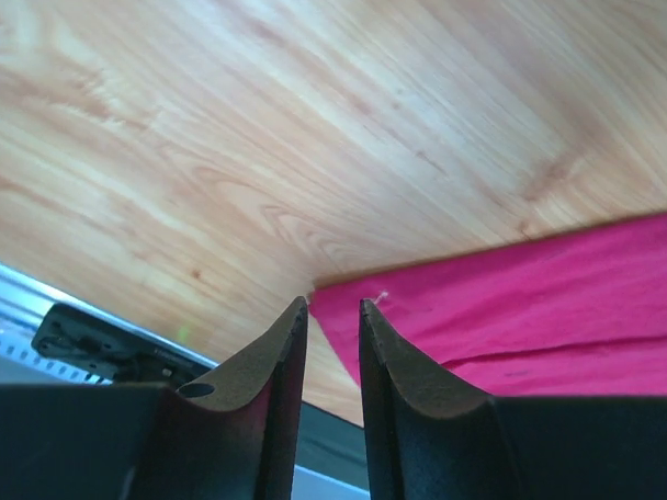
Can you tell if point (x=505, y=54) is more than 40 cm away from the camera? no
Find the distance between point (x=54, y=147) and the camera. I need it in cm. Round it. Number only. 23
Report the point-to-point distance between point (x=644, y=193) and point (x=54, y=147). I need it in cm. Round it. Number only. 32
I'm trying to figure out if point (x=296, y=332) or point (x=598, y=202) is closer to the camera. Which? point (x=296, y=332)
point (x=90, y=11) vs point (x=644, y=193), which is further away point (x=644, y=193)
